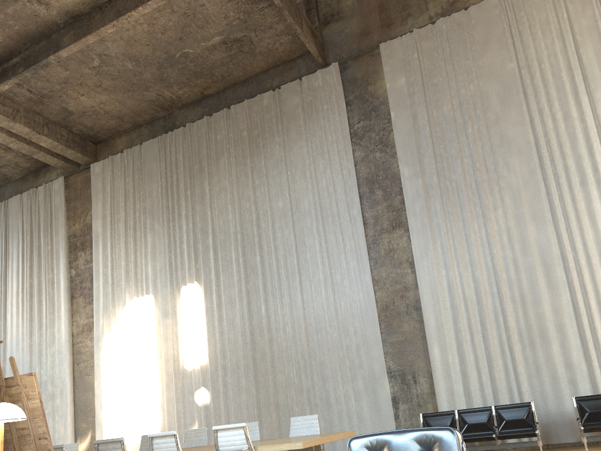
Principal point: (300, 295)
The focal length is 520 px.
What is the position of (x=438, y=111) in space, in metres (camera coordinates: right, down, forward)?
(2.79, -3.71, 10.44)

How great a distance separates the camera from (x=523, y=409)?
324 inches

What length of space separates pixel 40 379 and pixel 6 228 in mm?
5158

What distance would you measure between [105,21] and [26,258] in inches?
318

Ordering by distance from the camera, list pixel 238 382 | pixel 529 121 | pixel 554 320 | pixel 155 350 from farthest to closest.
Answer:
pixel 155 350 → pixel 238 382 → pixel 529 121 → pixel 554 320

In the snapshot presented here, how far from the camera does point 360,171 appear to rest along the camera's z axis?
11.2m

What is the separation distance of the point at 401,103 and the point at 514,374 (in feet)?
19.4

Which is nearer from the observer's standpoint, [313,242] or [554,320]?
[554,320]

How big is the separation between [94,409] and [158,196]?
5778 mm

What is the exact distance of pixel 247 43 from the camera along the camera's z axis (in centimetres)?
1172

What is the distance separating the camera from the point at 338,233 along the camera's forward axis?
1098 cm

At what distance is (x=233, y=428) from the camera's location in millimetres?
5499

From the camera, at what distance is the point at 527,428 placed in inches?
317

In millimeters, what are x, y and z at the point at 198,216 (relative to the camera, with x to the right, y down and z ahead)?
(-2524, -1929, 12711)

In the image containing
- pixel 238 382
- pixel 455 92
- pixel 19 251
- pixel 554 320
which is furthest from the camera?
pixel 19 251

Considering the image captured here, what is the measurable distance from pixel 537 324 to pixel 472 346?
1.16 m

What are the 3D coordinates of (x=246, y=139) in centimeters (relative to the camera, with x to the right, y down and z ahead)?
(-131, -376, 1246)

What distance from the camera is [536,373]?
892 centimetres

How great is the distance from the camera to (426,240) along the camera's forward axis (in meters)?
10.1

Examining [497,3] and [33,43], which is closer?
[497,3]

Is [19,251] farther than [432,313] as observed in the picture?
Yes

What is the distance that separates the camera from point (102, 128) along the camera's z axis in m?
14.3

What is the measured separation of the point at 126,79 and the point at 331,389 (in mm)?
8816
